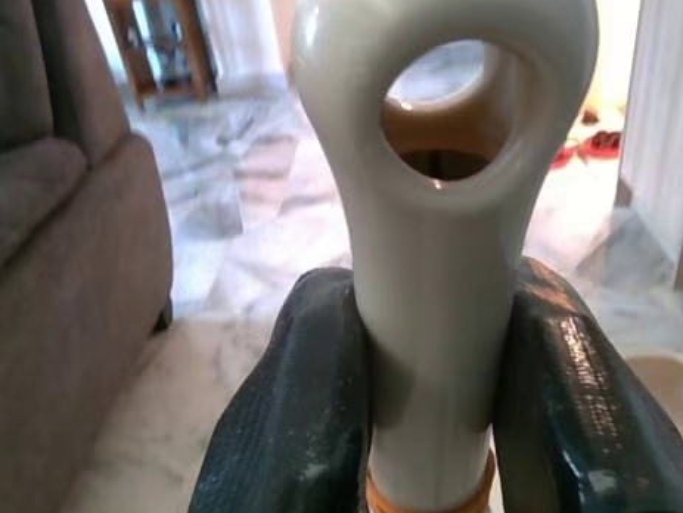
3D dist the spot at pixel (95,327) to the spot at pixel (676,126): 1.148 meters
the spot at pixel (490,407) observed depth: 0.088 meters
the spot at pixel (533,192) camera depth: 0.067 meters
camera range to the spot at pixel (95,327): 0.973 meters
depth excess of the spot at pixel (676,126) over the spot at pixel (555,99): 1.108 meters
the spot at pixel (494,333) depth estimate: 0.077 meters
